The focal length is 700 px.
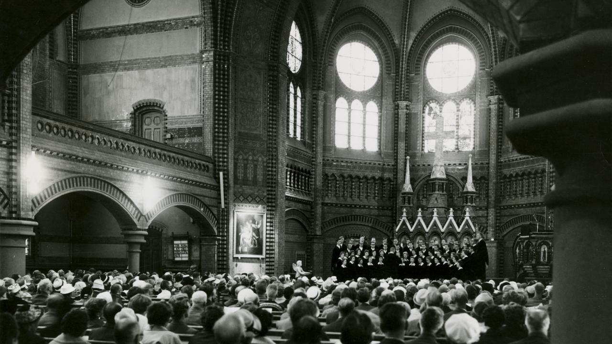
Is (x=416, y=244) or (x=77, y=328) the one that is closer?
(x=77, y=328)

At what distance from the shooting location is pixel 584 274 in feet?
10.7

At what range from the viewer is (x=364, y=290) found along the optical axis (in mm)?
9586

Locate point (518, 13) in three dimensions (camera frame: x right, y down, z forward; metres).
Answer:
(1.00, -0.75, 3.31)

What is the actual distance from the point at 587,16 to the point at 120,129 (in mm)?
26683

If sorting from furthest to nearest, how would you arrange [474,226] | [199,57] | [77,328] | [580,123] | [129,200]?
[474,226] > [199,57] > [129,200] > [77,328] > [580,123]

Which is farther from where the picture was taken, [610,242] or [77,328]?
[77,328]

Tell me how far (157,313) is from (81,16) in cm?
2476

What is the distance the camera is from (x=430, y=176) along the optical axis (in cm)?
3641

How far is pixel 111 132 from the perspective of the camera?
71.8ft

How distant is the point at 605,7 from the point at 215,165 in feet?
81.3

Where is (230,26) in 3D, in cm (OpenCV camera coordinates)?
(-298, -573, 2759)

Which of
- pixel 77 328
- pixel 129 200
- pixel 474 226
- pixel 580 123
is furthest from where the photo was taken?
pixel 474 226

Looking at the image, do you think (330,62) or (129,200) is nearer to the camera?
(129,200)

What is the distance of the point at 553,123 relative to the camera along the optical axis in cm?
321

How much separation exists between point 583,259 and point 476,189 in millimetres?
33406

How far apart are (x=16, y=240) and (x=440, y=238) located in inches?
788

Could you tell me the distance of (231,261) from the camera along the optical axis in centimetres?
2745

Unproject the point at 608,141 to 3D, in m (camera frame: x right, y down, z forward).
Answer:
(1.40, -0.14, 3.24)

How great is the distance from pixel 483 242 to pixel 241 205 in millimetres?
9563

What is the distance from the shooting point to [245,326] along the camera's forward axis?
539cm

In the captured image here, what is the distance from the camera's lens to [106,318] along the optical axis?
289 inches

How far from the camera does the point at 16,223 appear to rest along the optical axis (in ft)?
57.6
